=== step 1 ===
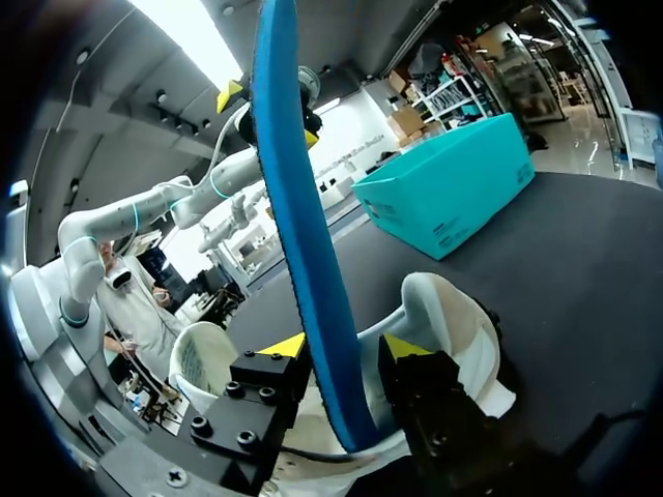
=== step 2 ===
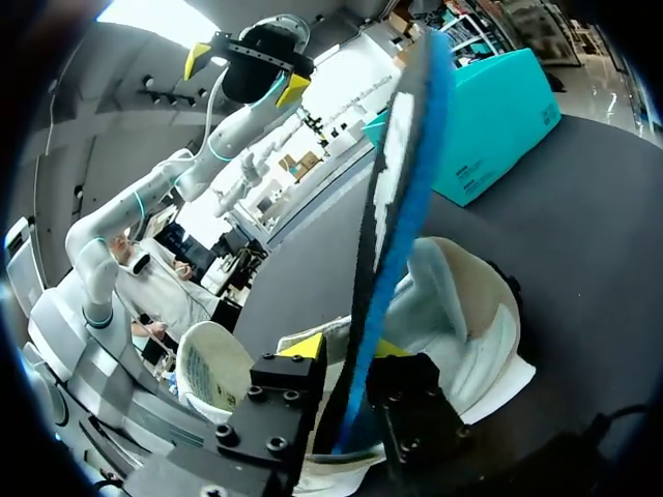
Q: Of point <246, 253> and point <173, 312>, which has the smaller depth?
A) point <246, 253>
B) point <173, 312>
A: B
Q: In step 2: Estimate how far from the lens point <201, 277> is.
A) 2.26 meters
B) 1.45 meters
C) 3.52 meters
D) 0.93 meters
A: A
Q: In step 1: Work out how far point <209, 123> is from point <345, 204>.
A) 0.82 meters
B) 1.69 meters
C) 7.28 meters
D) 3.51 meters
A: D
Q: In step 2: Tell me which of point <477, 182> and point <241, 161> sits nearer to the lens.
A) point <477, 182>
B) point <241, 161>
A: A
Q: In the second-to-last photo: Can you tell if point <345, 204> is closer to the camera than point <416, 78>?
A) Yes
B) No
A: A
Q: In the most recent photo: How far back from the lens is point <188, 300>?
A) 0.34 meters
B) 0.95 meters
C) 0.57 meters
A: B
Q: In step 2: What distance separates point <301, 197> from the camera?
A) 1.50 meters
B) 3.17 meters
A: A
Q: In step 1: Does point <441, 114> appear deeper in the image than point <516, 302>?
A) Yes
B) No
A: A
